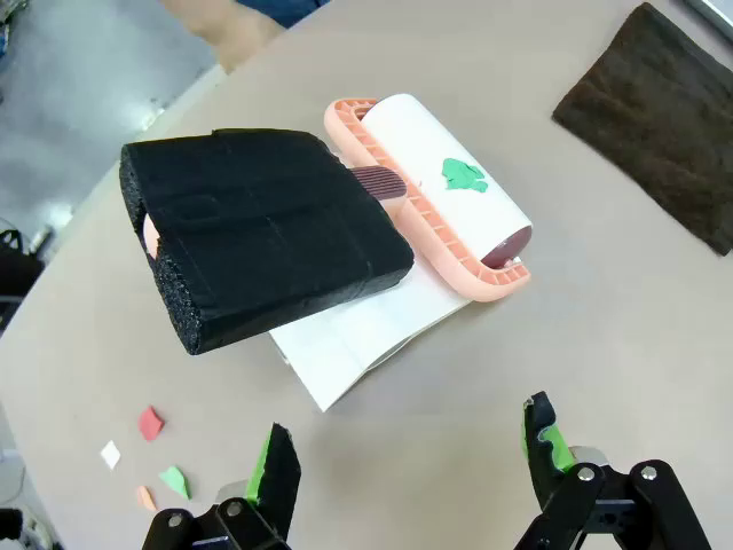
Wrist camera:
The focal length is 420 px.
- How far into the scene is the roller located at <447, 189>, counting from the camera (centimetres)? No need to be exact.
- 19 cm
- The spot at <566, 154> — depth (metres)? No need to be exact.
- 0.26 m
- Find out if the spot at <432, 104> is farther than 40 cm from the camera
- no
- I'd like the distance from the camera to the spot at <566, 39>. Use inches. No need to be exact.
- 11 in
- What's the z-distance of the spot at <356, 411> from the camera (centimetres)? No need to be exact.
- 24 cm
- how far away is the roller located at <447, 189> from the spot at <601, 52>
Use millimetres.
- 253 mm
